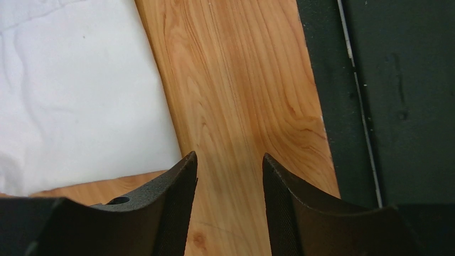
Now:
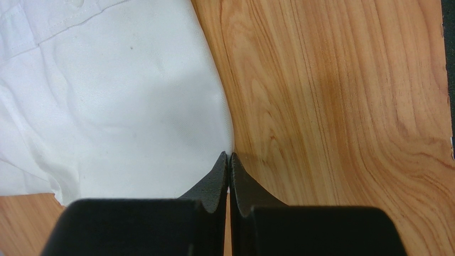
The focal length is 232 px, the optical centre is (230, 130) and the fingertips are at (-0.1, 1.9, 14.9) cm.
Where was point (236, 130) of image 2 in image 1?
[175, 119]
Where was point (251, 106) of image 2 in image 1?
[187, 99]
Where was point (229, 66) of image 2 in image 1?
[170, 67]
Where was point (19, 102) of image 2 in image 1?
out of view
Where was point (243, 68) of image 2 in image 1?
[180, 68]
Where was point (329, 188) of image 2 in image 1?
[248, 164]
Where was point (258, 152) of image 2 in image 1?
[194, 137]
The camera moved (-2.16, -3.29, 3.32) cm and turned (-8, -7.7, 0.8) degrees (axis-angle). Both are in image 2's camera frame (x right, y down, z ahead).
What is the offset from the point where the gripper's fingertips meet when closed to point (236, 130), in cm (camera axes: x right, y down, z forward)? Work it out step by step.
Match in image 1: (175, 119)
Lens distortion: small
With the camera's turn undone = (175, 119) rotated by (8, 7.7, -0.8) degrees = (206, 87)
Parallax in y = 87 − 130 = -43 px
Pixels from centre = 87 − 130 = -43 px
Depth = (focal length × move down − pixels from centre × move ahead) ÷ parallax = (232 × (-3.29) − (-43) × 3.32) ÷ (-43) = (-763.28 − (-142.76)) ÷ (-43) = -620.52 ÷ (-43) = 14.4 cm
Right of the camera = (x − centre x) × depth ÷ focal length = (236 − 230) × 14.4 ÷ 232 = 0.4 cm
Down from the camera = (y − centre y) × depth ÷ focal length = (130 − 130) × 14.4 ÷ 232 = 0.0 cm
Offset = (right, down, depth) − fingertips = (0.4, 0.0, 14.4) − (-0.1, 1.9, 14.9) = (0.5, -1.9, -0.5) cm
Between the fingers? maybe
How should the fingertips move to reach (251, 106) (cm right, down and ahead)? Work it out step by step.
Match in image 1: (187, 99)
Lens distortion: small
With the camera's turn undone = (187, 99) rotated by (8, 7.7, -0.8) degrees = (217, 66)
Parallax in y = 66 − 106 = -40 px
Pixels from centre = 66 − 130 = -64 px
Depth = (focal length × move down − pixels from centre × move ahead) ÷ parallax = (232 × (-3.29) − (-64) × 3.32) ÷ (-40) = (-763.28 − (-212.48)) ÷ (-40) = -550.8 ÷ (-40) = 13.8 cm
Right of the camera = (x − centre x) × depth ÷ focal length = (251 − 230) × 13.8 ÷ 232 = 1.2 cm
Down from the camera = (y − centre y) × depth ÷ focal length = (106 − 130) × 13.8 ÷ 232 = -1.4 cm
Offset = (right, down, depth) − fingertips = (1.2, -1.4, 13.8) − (-0.1, 1.9, 14.9) = (1.3, -3.3, -1.1) cm
Between the fingers? no
